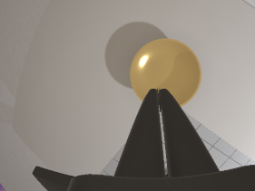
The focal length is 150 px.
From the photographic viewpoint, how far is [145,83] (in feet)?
0.86

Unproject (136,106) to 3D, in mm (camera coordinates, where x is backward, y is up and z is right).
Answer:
(-281, -20, 17)

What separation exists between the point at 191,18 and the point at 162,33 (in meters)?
0.06

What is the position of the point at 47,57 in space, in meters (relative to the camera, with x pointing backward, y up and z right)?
(-0.330, 0.086, -0.197)

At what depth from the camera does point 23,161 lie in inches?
76.96

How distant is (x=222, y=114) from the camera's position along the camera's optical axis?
0.775ft

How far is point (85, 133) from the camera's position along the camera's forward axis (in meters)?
0.33

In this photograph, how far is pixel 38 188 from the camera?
198.3cm

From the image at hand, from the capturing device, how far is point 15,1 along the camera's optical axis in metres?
1.56

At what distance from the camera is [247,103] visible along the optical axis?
0.717 feet

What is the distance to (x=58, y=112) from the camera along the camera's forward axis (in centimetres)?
34.2

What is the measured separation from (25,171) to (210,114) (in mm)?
2887

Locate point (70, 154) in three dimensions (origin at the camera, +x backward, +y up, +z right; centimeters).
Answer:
(-35.5, -15.2, -14.7)

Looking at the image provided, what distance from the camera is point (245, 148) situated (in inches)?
9.06
